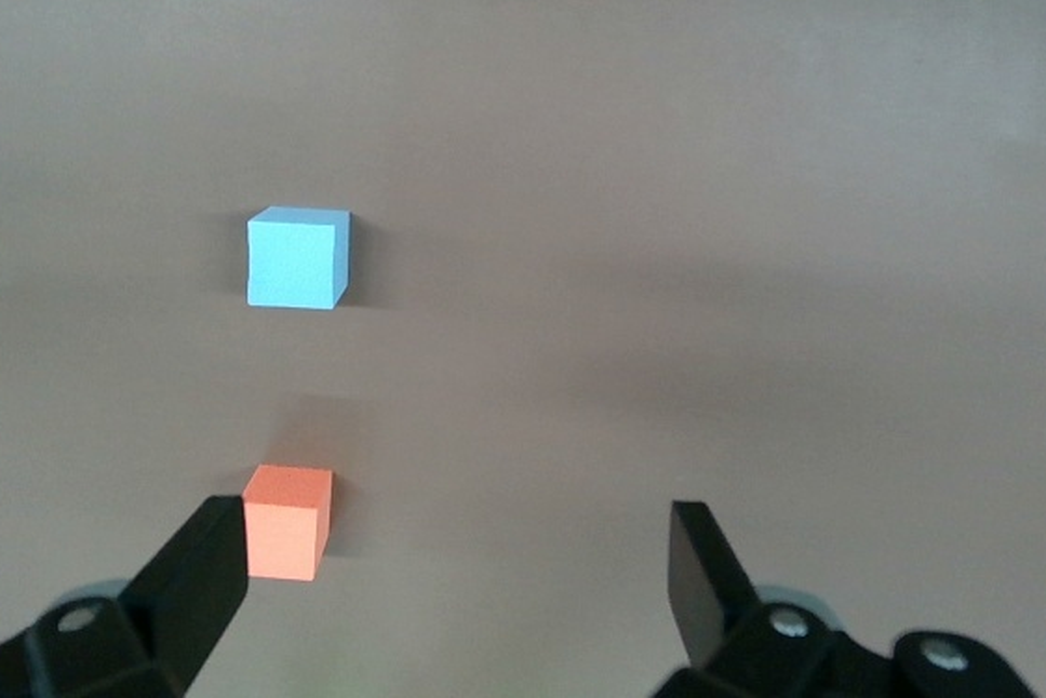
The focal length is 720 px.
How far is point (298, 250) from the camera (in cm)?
48.7
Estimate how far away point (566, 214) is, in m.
0.558
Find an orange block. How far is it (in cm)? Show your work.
Position in the image: (287, 501)
Edge pixels: (280, 578), (289, 467)
Size in pixels = √((289 − 280)² + (578 − 467)²) = 111 px
Real size ≈ 8.3 cm
Depth = focal length × real size ÷ size in pixels = 720 × 8.3 ÷ 111 = 53.8 cm
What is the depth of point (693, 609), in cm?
13.3
